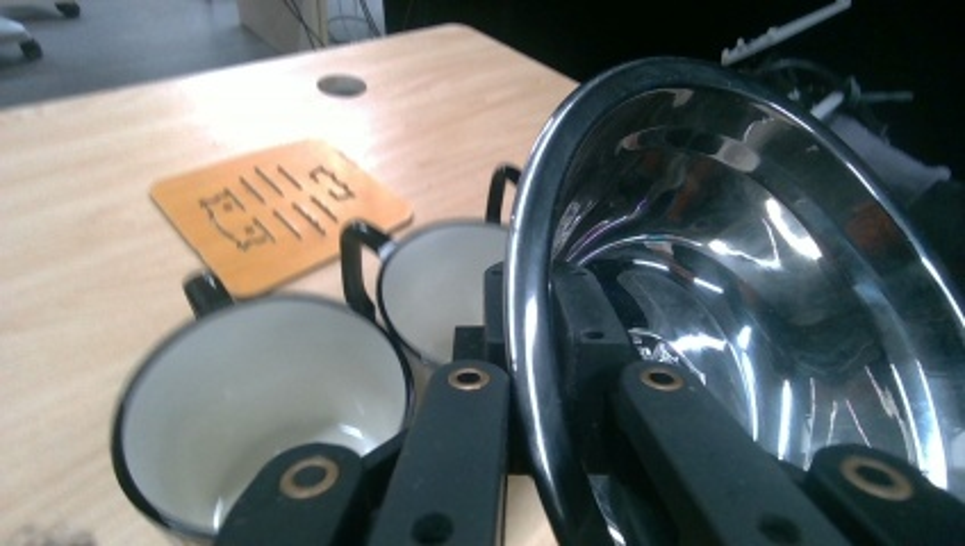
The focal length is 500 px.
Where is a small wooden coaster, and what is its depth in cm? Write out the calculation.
Position in the image: (260, 210)
Edge pixels: (193, 245), (357, 168)
Apparent size = √((357 - 193)² + (245 - 168)²) = 181 px
Actual size ≈ 13.8 cm
Depth = focal length × actual size / apparent size = 500 × 13.8 / 181 = 38.1 cm
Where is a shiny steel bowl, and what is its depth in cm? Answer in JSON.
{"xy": [838, 324], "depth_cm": 17.6}
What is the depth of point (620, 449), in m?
0.074
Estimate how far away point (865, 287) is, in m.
0.173
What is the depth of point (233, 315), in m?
0.177
